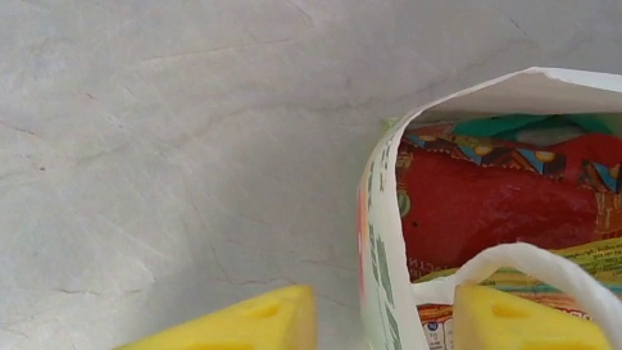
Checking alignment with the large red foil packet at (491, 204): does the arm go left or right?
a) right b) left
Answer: a
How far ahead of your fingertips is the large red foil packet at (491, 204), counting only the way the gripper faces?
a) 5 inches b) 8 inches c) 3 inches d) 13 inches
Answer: a
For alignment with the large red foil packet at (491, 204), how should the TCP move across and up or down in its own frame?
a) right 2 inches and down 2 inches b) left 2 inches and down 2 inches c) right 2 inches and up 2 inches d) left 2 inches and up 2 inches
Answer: a
